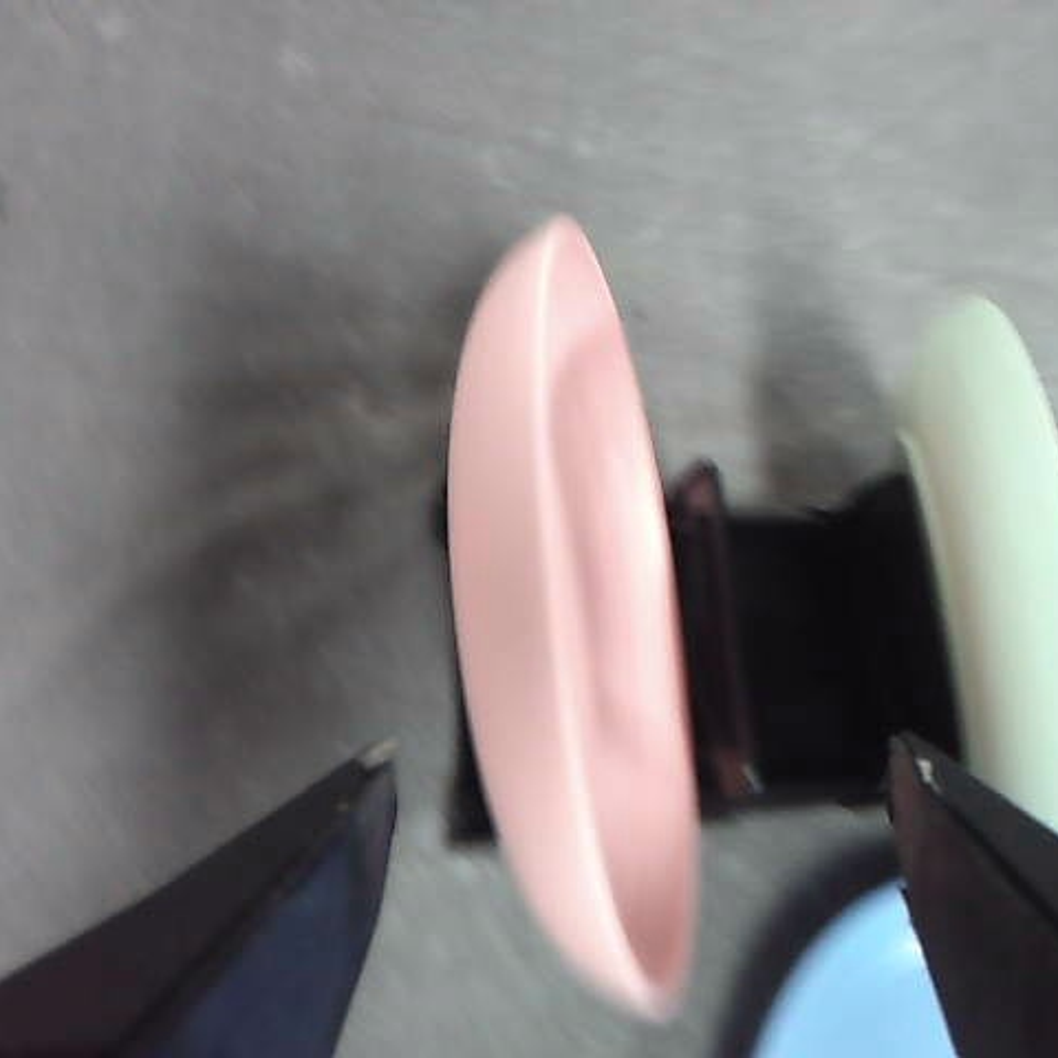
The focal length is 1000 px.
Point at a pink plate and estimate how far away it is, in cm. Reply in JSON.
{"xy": [569, 620], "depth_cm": 19.3}
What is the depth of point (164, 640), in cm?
32.1
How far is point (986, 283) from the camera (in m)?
0.521
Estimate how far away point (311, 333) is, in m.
0.372
